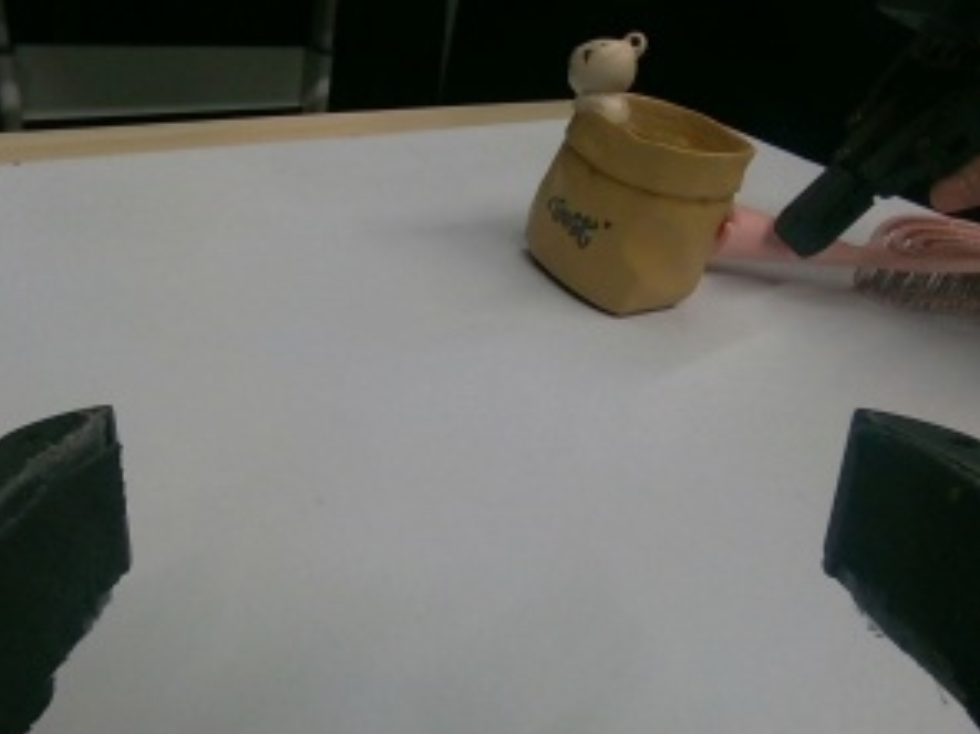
The real width of the small tan pouch is roughly 0.08 metres.
